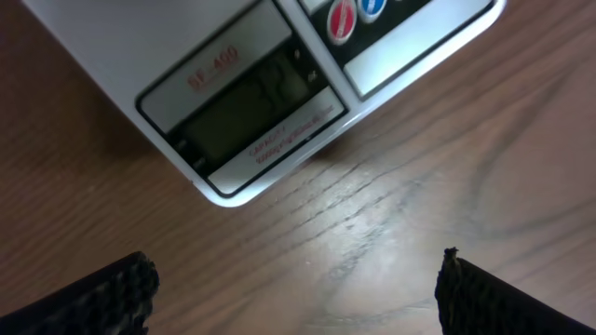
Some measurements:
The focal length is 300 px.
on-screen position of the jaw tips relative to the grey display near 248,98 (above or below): below
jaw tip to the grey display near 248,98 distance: 70 mm
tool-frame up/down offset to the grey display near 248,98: 44 mm up
